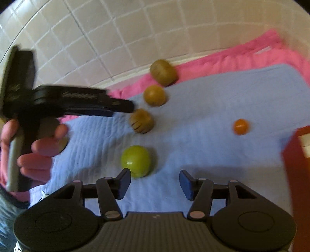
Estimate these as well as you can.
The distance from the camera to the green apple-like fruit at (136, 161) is 20 cm.
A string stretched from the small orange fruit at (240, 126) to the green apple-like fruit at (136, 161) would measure 17 cm.
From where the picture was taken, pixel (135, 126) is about 25 cm away.
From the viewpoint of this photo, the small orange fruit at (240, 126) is 19 cm away.
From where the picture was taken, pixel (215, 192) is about 8 cm away.
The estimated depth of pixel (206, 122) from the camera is 24 cm.
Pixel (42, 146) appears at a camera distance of 14 cm.
